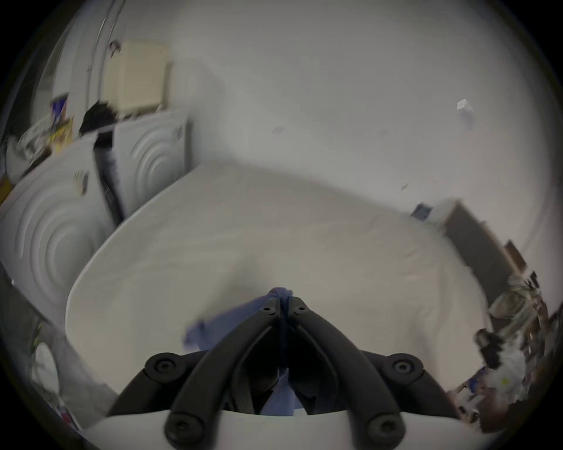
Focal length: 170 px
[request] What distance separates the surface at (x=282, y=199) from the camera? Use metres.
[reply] The depth is 0.791 metres.
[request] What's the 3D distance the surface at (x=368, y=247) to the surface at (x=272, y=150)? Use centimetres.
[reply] Best guess: 81.9 centimetres.
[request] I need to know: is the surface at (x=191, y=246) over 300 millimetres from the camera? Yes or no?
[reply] Yes
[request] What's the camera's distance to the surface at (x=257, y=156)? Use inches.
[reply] Its depth is about 42.0 inches.
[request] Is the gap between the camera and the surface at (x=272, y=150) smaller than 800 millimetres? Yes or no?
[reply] No
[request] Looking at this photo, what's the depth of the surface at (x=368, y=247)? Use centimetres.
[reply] I'd say 66.0 centimetres.
